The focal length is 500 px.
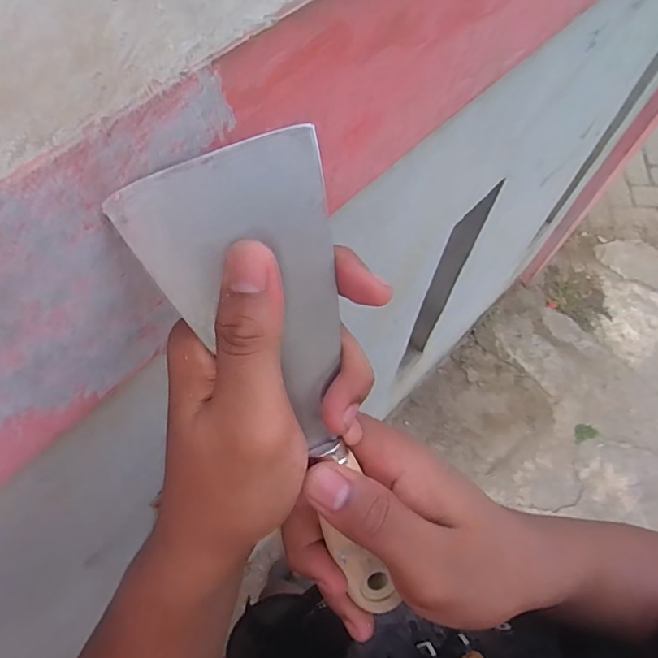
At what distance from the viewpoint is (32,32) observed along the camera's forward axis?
152 mm

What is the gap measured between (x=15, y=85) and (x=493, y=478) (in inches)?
68.50

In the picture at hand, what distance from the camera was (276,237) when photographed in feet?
0.58

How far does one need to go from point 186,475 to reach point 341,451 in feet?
0.21

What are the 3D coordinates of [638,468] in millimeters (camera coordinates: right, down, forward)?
(1132, 510, 1837)

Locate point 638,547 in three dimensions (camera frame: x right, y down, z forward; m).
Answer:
(0.194, 0.137, 0.314)

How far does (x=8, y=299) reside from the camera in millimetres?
157

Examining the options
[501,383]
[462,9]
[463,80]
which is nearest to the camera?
[462,9]

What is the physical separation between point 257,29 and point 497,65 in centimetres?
21.4

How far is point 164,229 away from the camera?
165mm

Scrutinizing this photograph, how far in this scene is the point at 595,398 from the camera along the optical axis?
1.76 metres

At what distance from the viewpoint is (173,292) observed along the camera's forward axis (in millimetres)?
173

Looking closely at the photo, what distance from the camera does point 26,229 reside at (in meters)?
0.14

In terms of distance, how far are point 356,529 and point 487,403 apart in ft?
5.45

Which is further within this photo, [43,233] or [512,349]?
[512,349]

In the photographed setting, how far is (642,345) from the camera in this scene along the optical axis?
6.376ft

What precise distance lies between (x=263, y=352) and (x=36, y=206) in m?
0.08

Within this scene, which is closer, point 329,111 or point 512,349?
point 329,111

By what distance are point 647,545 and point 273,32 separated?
365 millimetres

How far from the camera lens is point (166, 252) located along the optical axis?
0.17m

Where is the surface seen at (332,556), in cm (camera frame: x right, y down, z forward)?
(0.2, 9.7, 21.4)

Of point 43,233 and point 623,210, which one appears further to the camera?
point 623,210

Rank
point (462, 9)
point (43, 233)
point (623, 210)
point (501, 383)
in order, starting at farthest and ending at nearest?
point (623, 210)
point (501, 383)
point (462, 9)
point (43, 233)
